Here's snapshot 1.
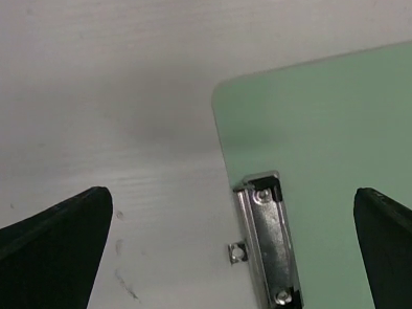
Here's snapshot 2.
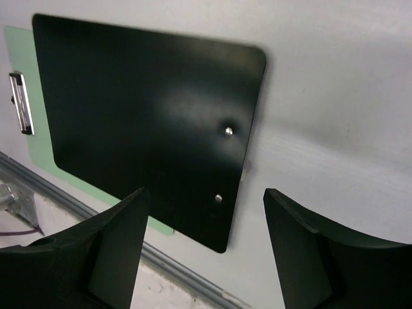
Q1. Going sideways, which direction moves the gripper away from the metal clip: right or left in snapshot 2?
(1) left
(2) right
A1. (2) right

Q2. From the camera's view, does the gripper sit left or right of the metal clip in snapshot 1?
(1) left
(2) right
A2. (1) left

